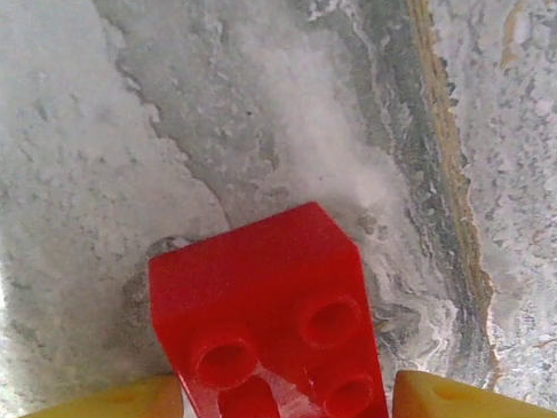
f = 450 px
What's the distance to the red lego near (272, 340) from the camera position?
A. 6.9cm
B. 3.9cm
A.
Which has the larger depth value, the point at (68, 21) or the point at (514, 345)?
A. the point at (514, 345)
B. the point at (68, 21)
A.
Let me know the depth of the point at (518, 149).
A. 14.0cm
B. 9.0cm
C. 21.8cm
B.
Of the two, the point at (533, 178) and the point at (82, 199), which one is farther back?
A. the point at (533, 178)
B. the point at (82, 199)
A.
